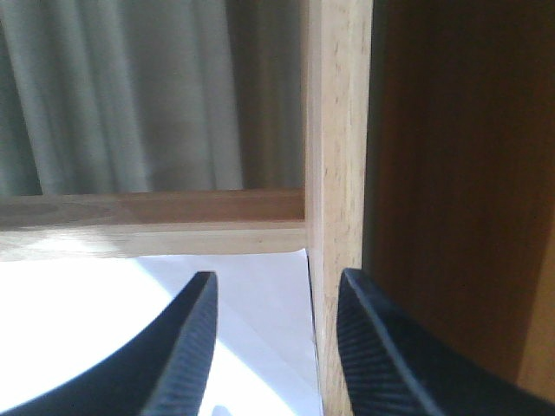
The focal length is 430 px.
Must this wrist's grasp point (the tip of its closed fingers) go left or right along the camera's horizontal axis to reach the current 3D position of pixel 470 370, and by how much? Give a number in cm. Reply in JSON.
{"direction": "right", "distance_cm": 3.2}

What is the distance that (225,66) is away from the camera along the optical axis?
0.535 m

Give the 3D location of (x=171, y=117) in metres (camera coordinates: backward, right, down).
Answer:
(-0.569, -0.140, -0.101)

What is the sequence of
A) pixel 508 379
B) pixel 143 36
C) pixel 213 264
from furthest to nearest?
pixel 143 36 > pixel 213 264 > pixel 508 379

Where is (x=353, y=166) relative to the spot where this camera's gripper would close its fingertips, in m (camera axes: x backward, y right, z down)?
(-0.024, 0.026, -0.039)

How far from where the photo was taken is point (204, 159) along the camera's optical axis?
590 mm

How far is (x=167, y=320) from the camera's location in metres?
0.088

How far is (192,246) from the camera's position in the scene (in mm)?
351

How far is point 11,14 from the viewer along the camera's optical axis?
48.4 cm

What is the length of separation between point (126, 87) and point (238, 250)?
323 mm

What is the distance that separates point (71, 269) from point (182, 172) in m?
0.303

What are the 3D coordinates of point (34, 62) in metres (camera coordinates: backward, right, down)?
(-0.535, -0.300, -0.162)

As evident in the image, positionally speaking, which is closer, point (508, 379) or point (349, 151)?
point (349, 151)

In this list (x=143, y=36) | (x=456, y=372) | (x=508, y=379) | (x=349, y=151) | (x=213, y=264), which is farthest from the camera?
(x=143, y=36)

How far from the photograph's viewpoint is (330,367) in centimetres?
18.1

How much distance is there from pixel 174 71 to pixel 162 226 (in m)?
0.258

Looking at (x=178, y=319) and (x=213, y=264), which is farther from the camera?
(x=213, y=264)

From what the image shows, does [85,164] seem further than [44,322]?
Yes

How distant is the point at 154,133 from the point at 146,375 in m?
0.554

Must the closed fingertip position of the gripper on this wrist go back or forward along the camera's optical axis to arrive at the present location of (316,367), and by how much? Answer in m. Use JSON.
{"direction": "forward", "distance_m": 0.112}

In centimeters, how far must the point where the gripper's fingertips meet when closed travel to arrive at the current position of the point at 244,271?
21.3

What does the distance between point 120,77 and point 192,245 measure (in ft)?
1.012

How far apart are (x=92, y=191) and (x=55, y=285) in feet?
1.119

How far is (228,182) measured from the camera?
0.611 meters

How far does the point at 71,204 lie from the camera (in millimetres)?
401

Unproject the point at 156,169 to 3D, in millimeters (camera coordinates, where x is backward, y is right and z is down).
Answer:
(-626, -175, -35)

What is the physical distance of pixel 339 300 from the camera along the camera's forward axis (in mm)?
114
